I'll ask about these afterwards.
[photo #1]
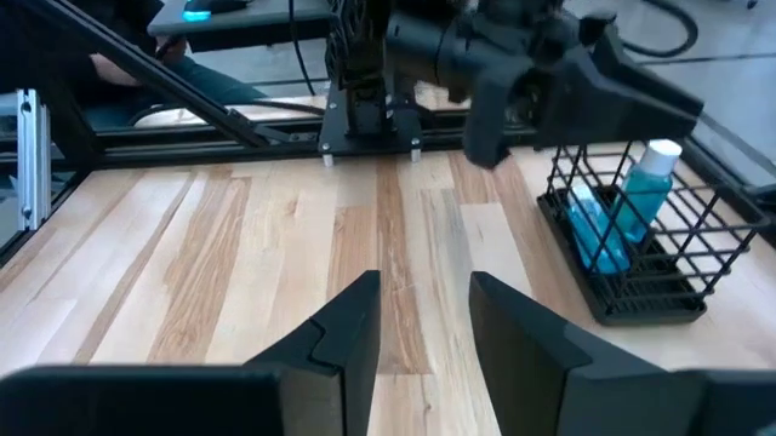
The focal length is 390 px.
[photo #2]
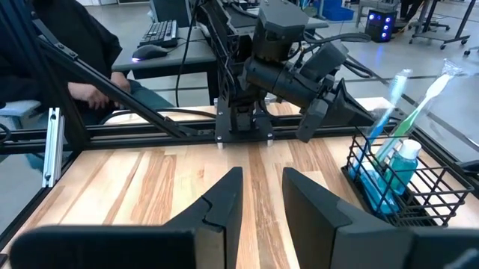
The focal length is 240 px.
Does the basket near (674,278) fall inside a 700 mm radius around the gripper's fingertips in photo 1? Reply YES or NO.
YES
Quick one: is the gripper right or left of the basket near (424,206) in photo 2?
left
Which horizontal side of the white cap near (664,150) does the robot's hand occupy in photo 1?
left
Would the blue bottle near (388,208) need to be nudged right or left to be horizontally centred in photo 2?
left
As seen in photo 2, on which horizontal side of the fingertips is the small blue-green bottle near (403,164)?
right
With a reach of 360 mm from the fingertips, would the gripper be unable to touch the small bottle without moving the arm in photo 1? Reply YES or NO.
NO
